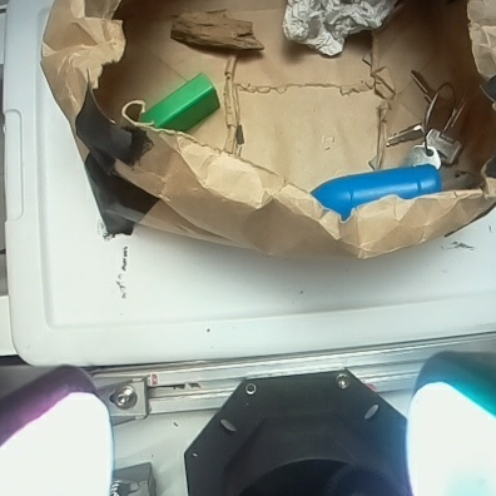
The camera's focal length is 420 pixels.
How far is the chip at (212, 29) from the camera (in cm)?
31.1
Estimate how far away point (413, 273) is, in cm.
29.5
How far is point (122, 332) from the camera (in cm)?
29.6
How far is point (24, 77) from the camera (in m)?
0.313
